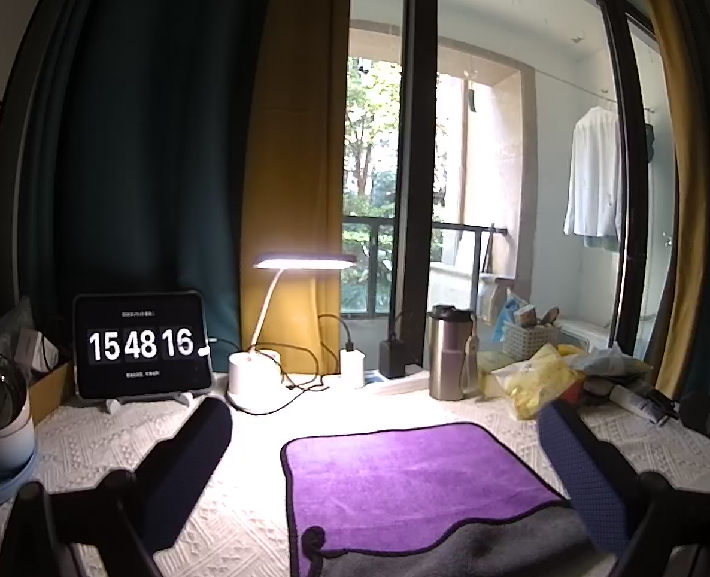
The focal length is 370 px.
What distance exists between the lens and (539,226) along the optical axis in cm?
234.1

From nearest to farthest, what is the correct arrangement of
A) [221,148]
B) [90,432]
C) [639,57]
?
[90,432] → [221,148] → [639,57]

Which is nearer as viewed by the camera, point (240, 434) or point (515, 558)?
point (515, 558)

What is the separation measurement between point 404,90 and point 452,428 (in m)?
0.744

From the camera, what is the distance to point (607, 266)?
2.191m

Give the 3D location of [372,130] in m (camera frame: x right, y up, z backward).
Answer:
(0.038, 0.395, -0.857)

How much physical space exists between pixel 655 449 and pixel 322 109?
30.48 inches

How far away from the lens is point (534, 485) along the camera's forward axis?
35.2 centimetres

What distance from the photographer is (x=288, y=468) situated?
16.01 inches

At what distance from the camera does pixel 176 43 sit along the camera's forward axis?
50.6cm

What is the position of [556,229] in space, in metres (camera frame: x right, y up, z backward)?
(1.461, 0.442, -2.361)

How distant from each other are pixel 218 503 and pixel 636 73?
67.64 inches

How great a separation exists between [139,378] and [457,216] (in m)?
2.685

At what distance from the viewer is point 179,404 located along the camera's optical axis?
54.6cm

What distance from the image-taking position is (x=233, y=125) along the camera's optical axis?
1.873 feet

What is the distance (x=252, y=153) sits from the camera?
0.579m

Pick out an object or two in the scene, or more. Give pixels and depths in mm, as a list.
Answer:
- towel (414, 503): 346 mm

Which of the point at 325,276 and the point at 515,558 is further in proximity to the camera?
the point at 325,276
